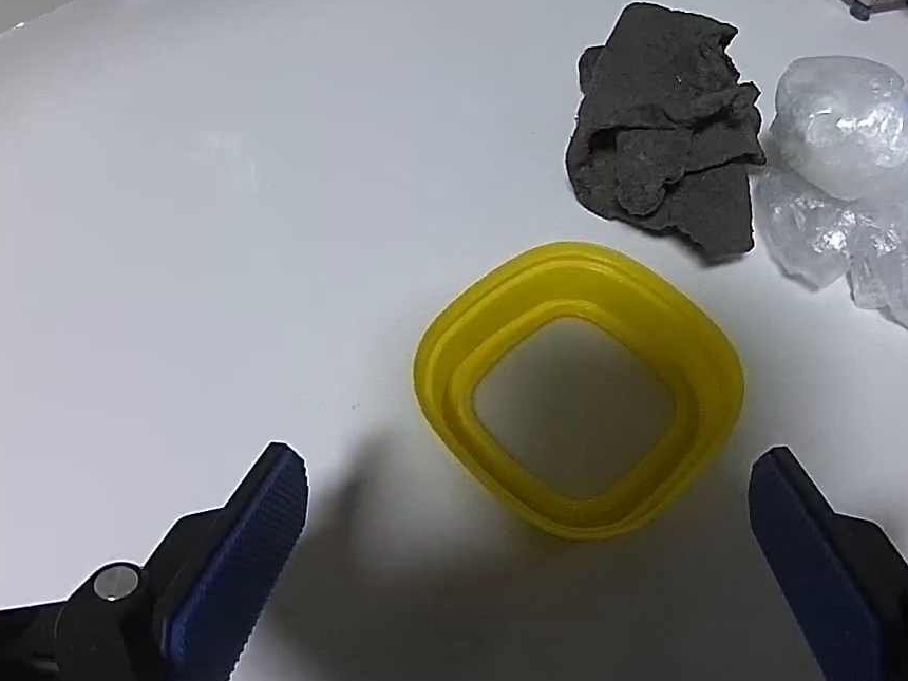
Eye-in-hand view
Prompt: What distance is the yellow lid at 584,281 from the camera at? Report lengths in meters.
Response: 0.178 m

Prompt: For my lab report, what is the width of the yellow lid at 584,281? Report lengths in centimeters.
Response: 7.4 cm

